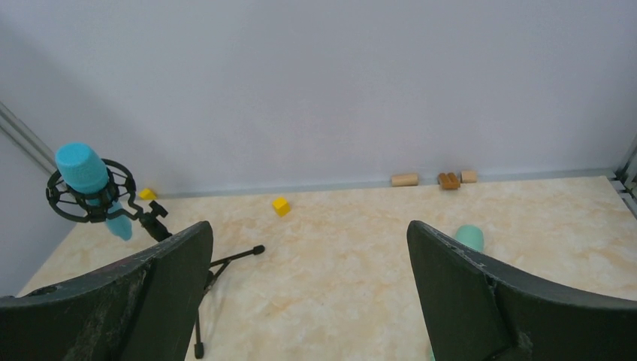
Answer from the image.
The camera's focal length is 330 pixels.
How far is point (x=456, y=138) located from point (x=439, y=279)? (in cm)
53 cm
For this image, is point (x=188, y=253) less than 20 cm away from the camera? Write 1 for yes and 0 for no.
1
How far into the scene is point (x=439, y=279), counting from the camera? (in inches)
4 in
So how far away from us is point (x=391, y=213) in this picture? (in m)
0.60 m
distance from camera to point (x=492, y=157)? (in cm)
60 cm
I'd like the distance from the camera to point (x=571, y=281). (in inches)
17 in
